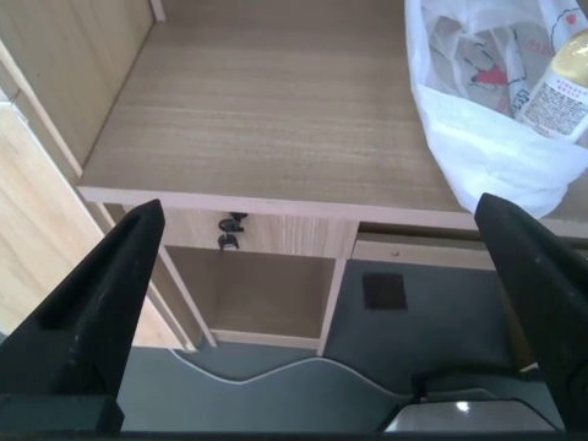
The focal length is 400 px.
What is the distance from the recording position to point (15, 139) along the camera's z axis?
1.222ft

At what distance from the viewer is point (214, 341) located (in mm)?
997

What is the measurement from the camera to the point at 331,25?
2.016 ft

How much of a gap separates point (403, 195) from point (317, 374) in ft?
2.320

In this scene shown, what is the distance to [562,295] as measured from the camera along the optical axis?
0.090m

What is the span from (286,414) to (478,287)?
0.633 m

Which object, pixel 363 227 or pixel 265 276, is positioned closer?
pixel 363 227

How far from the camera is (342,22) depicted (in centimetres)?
61.8

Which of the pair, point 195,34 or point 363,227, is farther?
point 195,34

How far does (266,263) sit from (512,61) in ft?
2.267

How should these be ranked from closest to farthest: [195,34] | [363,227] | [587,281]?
[587,281] → [363,227] → [195,34]

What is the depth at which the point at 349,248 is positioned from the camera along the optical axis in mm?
524

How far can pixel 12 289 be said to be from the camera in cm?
70.3

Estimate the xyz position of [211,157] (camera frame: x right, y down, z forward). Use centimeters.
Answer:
(-9.4, -7.0, 45.1)

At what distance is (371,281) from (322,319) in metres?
0.317

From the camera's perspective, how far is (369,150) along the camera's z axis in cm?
46.8

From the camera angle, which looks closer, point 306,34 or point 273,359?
point 306,34

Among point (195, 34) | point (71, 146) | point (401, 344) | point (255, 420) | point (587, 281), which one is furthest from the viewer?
point (401, 344)

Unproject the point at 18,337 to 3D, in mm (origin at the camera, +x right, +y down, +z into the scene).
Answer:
(-54, 23, 76)

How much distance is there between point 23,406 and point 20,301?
855 mm

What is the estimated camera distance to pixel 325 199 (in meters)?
0.425

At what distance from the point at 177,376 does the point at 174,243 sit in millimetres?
594

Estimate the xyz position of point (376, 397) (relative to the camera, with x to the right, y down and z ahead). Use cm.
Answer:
(19.9, 43.2, 97.7)
